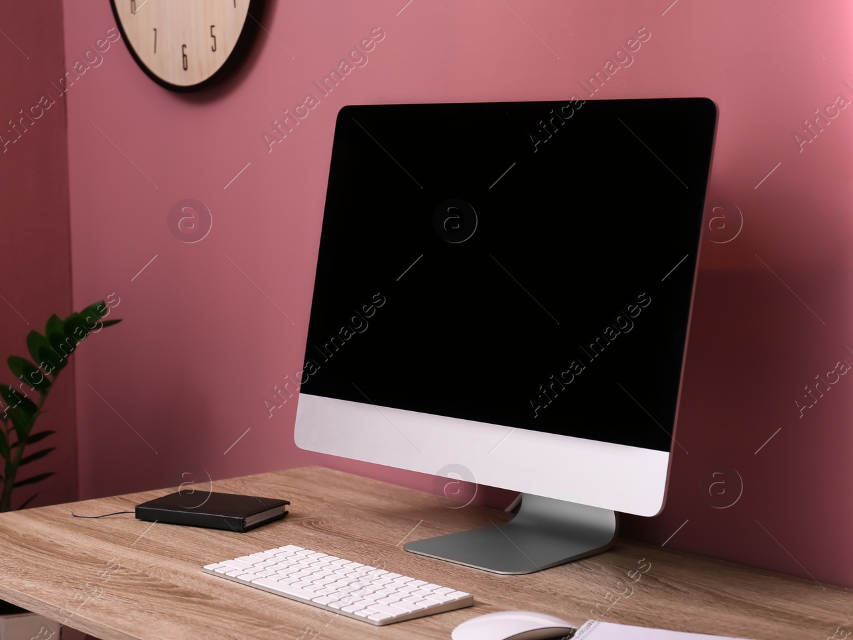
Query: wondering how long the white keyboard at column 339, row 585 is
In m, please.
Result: roughly 0.258 m
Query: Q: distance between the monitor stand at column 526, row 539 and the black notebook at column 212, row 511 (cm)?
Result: roughly 35.0 cm
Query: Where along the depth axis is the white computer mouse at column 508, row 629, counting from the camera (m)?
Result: roughly 1.229 m
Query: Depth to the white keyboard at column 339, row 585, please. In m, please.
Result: roughly 1.364 m
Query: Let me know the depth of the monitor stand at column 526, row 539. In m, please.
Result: roughly 1.515 m
